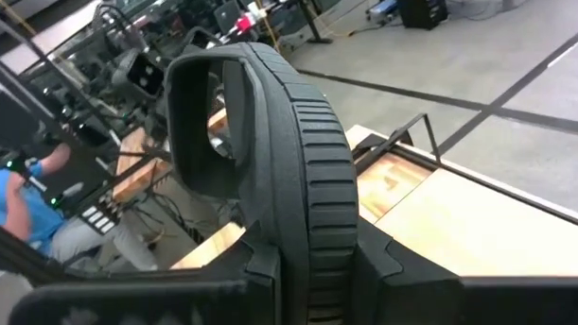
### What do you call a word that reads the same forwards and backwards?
A palindrome

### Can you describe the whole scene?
A dark item with a ribbed edge is held up close to the camera, above light wooden surfaces. Behind it is a grey floor with dark lines, and a lot of equipment and cables fill the upper left. Part of a seated person is visible at the left edge.

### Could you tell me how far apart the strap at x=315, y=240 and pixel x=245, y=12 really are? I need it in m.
~4.76 m.

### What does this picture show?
A black gripper holds a dark item with a ribbed edge and a wide loop, with a cluttered workspace behind it.

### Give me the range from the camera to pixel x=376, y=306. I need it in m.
~0.06 m.

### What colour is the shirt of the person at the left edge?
The shirt is blue.

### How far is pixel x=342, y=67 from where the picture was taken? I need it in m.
~3.72 m.

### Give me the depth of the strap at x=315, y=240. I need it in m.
~0.07 m.

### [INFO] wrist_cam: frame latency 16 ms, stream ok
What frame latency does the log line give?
16 ms

